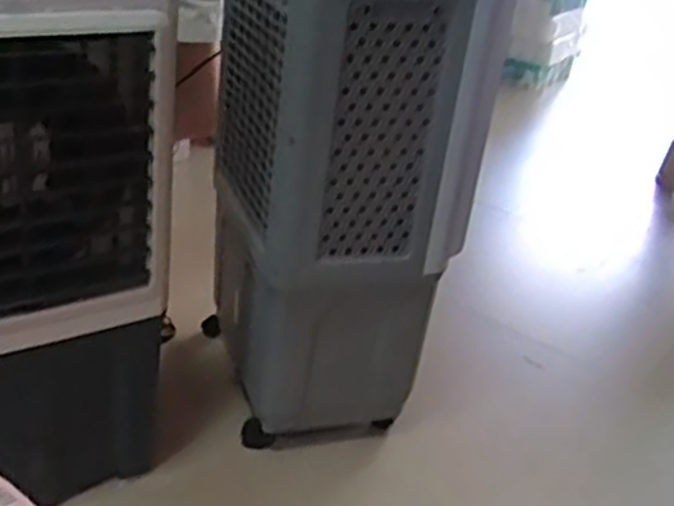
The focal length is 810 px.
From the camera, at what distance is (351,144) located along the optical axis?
45.51 inches

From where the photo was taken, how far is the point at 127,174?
110.7cm

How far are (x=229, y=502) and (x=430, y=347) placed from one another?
1.709 ft

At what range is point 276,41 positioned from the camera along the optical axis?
3.850 feet

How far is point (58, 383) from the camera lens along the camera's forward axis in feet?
3.727

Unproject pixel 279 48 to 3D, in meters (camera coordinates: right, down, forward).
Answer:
(-0.084, -0.296, 1.170)

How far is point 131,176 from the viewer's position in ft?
3.624

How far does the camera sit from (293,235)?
3.970 feet

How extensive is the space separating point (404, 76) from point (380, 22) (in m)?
0.094

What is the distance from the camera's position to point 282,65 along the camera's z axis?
114.9 cm

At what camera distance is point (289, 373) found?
1325 mm

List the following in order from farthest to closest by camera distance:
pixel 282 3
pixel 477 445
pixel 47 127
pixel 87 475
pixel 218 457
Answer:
pixel 477 445 → pixel 218 457 → pixel 87 475 → pixel 282 3 → pixel 47 127

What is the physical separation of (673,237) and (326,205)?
1.579m

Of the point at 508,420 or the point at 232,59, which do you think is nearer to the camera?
the point at 232,59

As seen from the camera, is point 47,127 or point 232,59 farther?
point 232,59

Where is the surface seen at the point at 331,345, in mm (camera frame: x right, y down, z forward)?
(-9, 148, 1318)

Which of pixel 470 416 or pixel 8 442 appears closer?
pixel 8 442

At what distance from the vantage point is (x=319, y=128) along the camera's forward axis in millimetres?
1114

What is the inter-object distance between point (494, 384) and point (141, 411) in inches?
29.10

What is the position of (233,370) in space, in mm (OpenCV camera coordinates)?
(-206, 234, 1610)

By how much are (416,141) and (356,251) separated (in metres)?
0.192

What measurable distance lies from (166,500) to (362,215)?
563mm

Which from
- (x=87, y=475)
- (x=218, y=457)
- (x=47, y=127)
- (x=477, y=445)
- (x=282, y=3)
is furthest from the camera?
(x=477, y=445)
